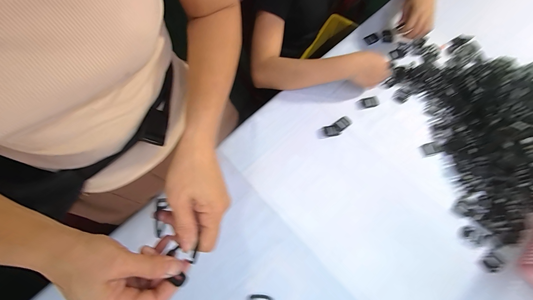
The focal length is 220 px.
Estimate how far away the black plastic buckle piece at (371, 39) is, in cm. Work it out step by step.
Opposite edges: (365, 42), (378, 36)
True size ≈ 3.9 cm
Size in pixels = √((378 - 365)² + (42 - 36)²) = 14 px
Distance from the camera = focal length × true size / size in pixels = 220 × 3.9 / 14 = 61.3 cm
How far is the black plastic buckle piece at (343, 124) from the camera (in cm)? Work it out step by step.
Opposite edges: (337, 128), (349, 118)
True size ≈ 3.5 cm
Size in pixels = √((349 - 337)² + (128 - 118)²) = 16 px
Distance from the camera = focal length × true size / size in pixels = 220 × 3.5 / 16 = 48.1 cm
